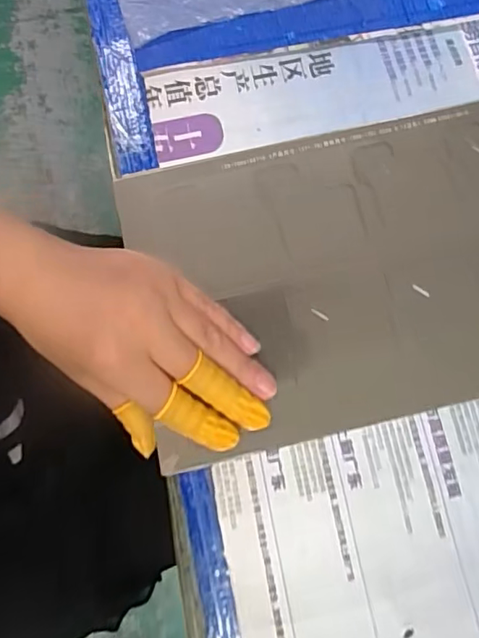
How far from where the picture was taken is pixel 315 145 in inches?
12.31

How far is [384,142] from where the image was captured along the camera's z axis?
1.010 feet

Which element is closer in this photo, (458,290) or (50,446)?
(458,290)

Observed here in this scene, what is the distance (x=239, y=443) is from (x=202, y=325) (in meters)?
0.072

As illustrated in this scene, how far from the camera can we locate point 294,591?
32.3 centimetres

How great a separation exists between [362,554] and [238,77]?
0.287 m

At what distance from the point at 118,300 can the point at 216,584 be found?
6.38 inches

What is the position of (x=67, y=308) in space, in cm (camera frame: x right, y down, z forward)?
(-8.9, -1.1, 28.3)

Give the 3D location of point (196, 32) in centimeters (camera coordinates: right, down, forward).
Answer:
(-3.1, -19.5, 31.2)

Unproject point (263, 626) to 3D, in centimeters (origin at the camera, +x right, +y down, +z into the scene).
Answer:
(1.5, 15.0, 32.6)

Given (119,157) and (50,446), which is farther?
(50,446)

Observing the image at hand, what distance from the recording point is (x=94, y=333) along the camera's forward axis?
281 millimetres

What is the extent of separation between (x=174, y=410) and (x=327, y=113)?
0.199 metres

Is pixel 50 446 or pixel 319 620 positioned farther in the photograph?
pixel 50 446

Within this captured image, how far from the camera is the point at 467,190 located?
12.16 inches

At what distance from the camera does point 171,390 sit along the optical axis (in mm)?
295

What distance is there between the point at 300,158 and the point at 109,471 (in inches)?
11.87

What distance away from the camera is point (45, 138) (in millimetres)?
1103

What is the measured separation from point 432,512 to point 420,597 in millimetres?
41

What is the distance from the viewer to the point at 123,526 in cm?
48.9

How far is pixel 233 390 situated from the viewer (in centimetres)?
30.0
